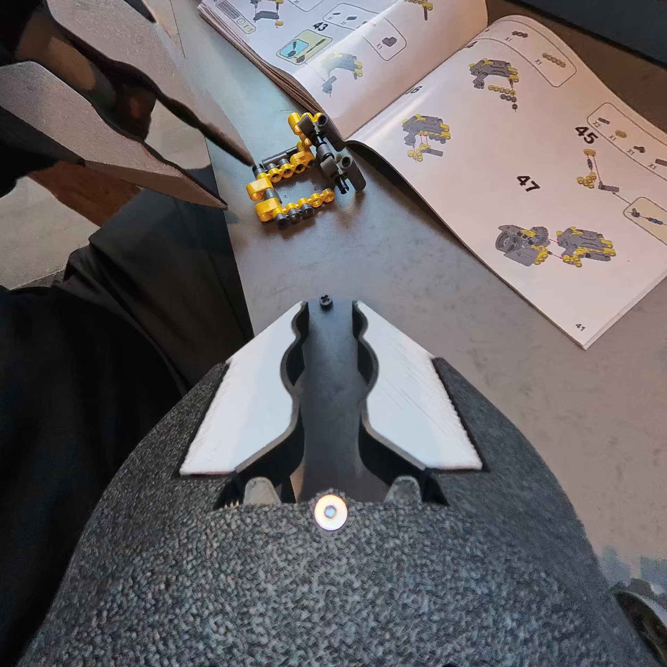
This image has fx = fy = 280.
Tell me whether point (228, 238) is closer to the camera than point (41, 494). no
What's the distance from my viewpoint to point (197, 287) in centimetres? approximately 26.9 centimeters
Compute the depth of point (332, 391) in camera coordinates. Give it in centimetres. approximately 14.8 centimeters
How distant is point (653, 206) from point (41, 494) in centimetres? approximately 35.8 centimeters
